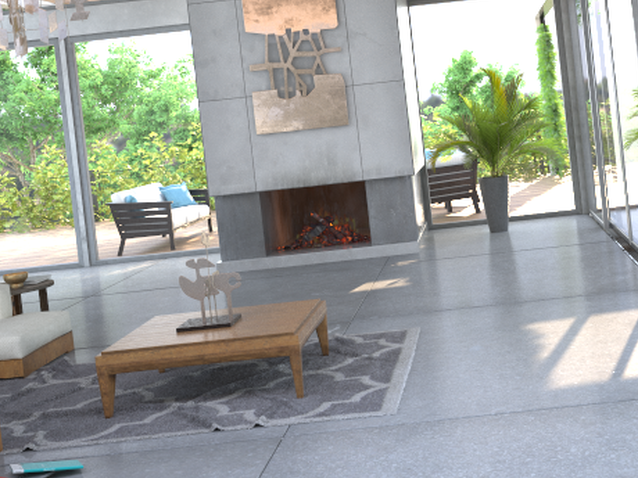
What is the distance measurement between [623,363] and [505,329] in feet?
4.65

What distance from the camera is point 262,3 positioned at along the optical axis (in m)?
12.1

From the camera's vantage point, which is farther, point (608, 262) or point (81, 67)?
point (81, 67)

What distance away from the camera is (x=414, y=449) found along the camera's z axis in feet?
17.2

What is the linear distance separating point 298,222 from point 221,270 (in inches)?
84.6

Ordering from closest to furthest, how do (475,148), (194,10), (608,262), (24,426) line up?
(24,426) → (608,262) → (194,10) → (475,148)

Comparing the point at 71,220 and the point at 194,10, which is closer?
the point at 194,10

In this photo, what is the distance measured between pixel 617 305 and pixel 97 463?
367 cm

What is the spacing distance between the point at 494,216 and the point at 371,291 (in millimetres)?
3527

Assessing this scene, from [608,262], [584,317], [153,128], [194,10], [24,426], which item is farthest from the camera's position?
[153,128]

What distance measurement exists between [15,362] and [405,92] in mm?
5290

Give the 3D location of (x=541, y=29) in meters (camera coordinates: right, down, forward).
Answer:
(2.55, -2.40, 13.86)

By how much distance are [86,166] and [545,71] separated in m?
5.45

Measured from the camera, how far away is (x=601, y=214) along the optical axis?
12.4 m

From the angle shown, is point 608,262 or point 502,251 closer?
point 608,262

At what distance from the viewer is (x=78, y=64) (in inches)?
575

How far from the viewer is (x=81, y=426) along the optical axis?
6.50m

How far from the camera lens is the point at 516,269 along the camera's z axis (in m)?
10.2

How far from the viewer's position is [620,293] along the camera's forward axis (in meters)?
8.38

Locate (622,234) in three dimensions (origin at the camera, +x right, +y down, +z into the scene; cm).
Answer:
(283, -3, 1135)

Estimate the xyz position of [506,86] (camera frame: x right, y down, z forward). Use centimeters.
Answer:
(216, -175, 1399)

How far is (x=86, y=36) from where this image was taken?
1452cm

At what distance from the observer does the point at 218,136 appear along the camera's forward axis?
12.3 metres
